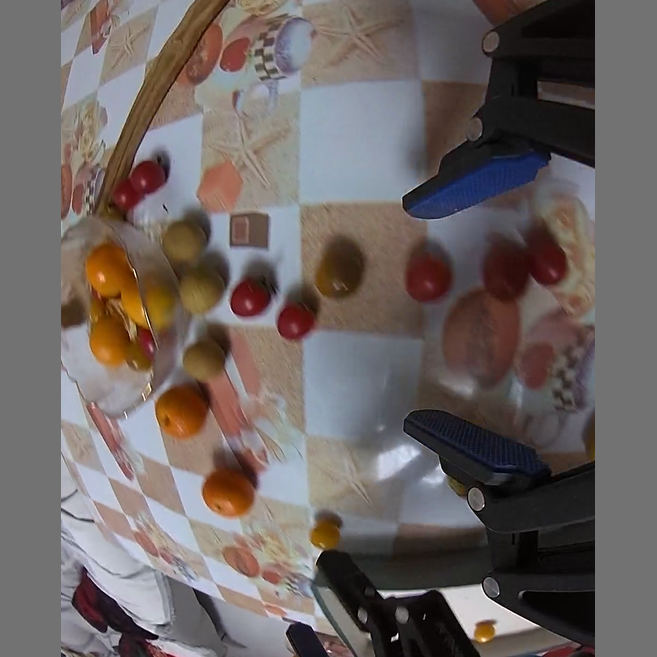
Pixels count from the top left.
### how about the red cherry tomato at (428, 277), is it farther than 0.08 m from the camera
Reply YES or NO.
YES

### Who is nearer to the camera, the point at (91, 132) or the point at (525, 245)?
the point at (525, 245)

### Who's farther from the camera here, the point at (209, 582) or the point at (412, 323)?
the point at (209, 582)

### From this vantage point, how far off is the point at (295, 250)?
0.169 m

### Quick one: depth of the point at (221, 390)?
0.208 m

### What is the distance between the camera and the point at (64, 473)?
0.591 m

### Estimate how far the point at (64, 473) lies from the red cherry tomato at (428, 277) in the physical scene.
0.943 m

